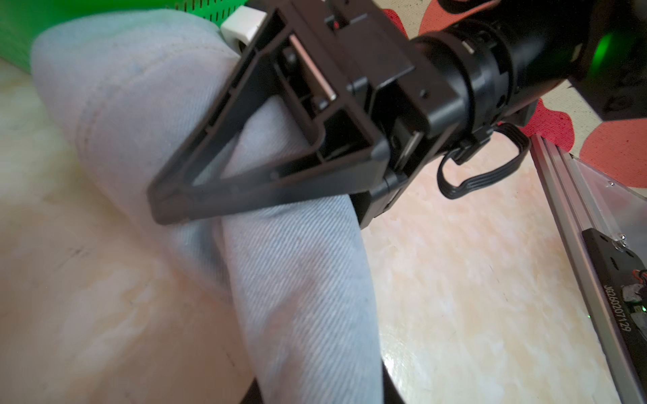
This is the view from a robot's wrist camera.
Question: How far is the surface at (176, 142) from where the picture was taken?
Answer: 8.3 centimeters

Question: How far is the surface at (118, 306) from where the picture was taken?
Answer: 10.8 centimeters

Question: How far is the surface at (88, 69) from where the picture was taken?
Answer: 8.4 centimeters

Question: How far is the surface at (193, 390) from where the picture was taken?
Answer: 10.2 centimeters

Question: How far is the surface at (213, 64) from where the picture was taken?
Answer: 9.3 centimeters

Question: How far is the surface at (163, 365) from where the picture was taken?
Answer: 10.3 centimeters

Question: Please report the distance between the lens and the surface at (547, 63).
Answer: 8.4 centimeters

